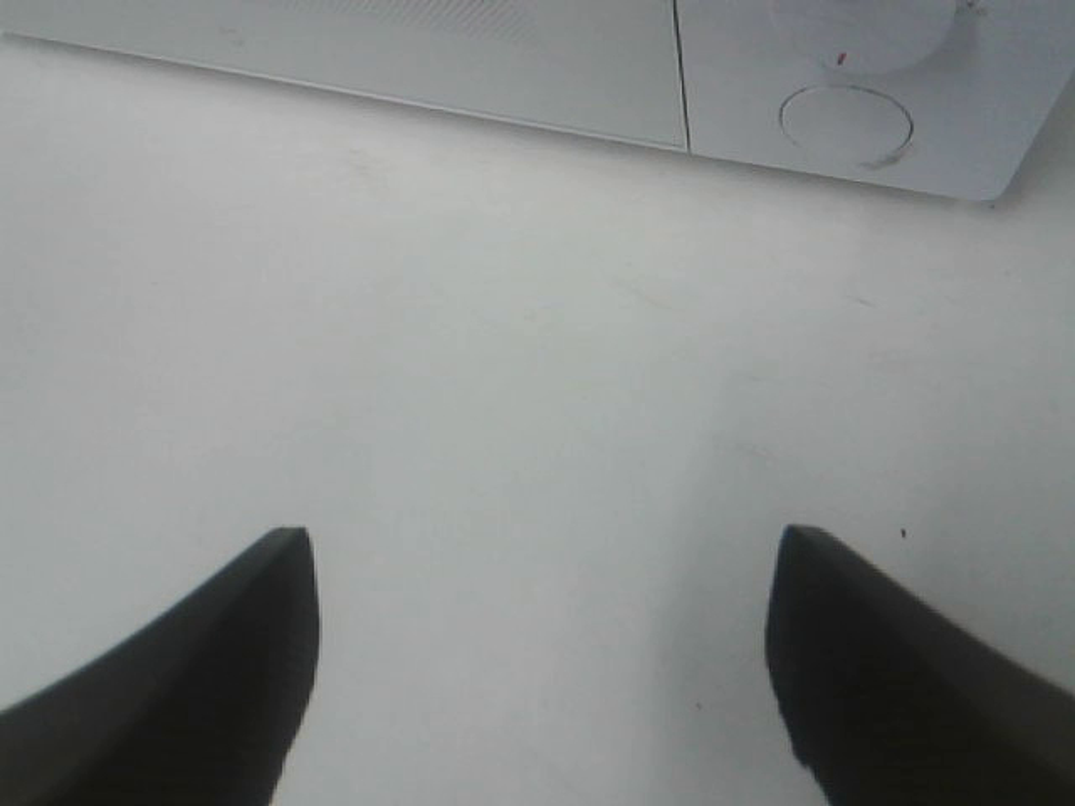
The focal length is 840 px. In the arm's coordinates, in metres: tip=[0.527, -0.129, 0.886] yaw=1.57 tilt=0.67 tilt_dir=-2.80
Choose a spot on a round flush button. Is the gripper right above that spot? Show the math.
Round flush button: pixel (845, 125)
Where the gripper would land: (648, 591)
Error right in the image ≈ 0.063 m
Error up in the image ≈ 0.126 m
Image right, in the arm's axes = (cos(yaw), sin(yaw)) = (cos(1.57), sin(1.57)) = (0.001, 1.000)
Image up, in the arm's axes = (-sin(yaw), cos(yaw)) = (-1.000, 0.001)
Move = error right × image right + error up × image up = 0.063 × (0.001, 1.000) + 0.126 × (-1.000, 0.001) = (-0.126, 0.063) m
Goal = tip + move = (0.527, -0.129) + (-0.126, 0.063) = (0.401, -0.066) m
Length of the move = √((-0.126)² + 0.063²) = 0.141 m
Lined up (within 0.02 m)? 0.141 ≥ 0.02, so no
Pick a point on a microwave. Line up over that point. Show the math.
Microwave: pixel (928, 96)
Where the gripper would land: (648, 591)
Error right in the image ≈ 0.081 m
Error up in the image ≈ 0.122 m
Image right, in the arm's axes = (cos(yaw), sin(yaw)) = (cos(1.57), sin(1.57)) = (0.001, 1.000)
Image up, in the arm's axes = (-sin(yaw), cos(yaw)) = (-1.000, 0.001)
Move = error right × image right + error up × image up = 0.081 × (0.001, 1.000) + 0.122 × (-1.000, 0.001) = (-0.122, 0.081) m
Goal = tip + move = (0.527, -0.129) + (-0.122, 0.081) = (0.405, -0.048) m
Length of the move = √((-0.122)² + 0.081²) = 0.146 m
Lined up before moving (within 0.02 m)? 0.146 ≥ 0.02, so no
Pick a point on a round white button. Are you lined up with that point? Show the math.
Round white button: pixel (867, 37)
Where the gripper would land: (648, 591)
Error right in the image ≈ 0.060 m
Error up in the image ≈ 0.114 m
Image right, in the arm's axes = (cos(yaw), sin(yaw)) = (cos(1.57), sin(1.57)) = (0.001, 1.000)
Image up, in the arm's axes = (-sin(yaw), cos(yaw)) = (-1.000, 0.001)
Move = error right × image right + error up × image up = 0.060 × (0.001, 1.000) + 0.114 × (-1.000, 0.001) = (-0.114, 0.060) m
Goal = tip + move = (0.527, -0.129) + (-0.114, 0.060) = (0.413, -0.069) m
Length of the move = √((-0.114)² + 0.060²) = 0.129 m
Lined up (within 0.02 m)? 0.129 ≥ 0.02, so no
